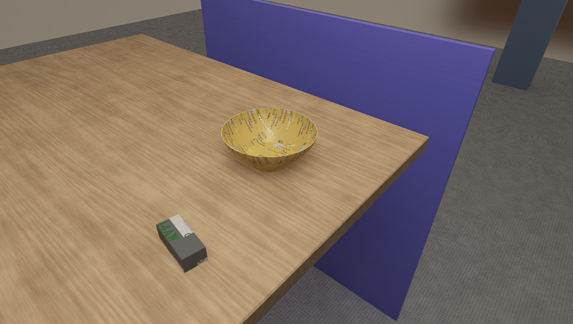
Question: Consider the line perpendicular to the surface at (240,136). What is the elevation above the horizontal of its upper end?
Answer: About 39°.

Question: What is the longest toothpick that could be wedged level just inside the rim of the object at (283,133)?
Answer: About 0.15 m.

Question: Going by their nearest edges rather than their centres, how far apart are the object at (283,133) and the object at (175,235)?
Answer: About 0.12 m.

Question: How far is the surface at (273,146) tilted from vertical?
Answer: About 90°.

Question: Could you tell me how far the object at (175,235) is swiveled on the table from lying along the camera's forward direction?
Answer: About 40°.

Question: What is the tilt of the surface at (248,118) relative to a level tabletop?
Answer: About 65°.

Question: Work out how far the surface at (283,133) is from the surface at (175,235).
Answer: About 0.27 m.

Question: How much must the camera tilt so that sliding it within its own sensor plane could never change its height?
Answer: About 54°.

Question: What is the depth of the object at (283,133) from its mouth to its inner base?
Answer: About 0.05 m.

